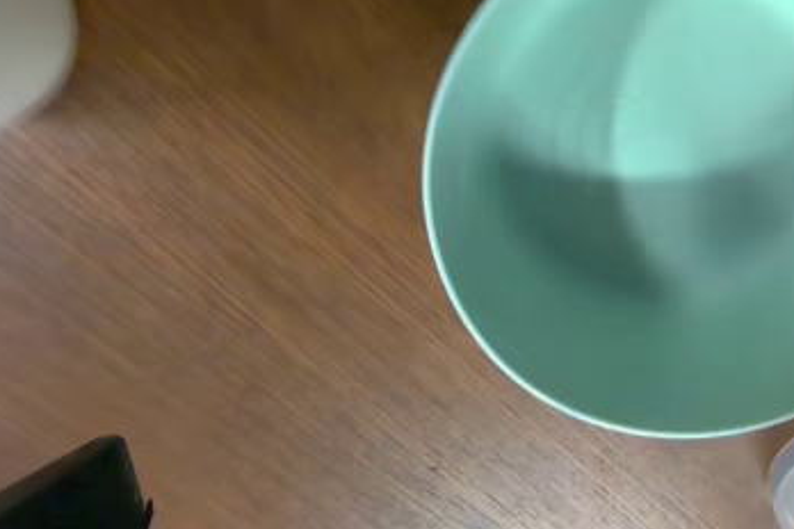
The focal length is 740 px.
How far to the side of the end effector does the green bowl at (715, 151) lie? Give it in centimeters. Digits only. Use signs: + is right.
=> 5.7
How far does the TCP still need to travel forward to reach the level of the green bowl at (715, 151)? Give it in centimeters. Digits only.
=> 11.5
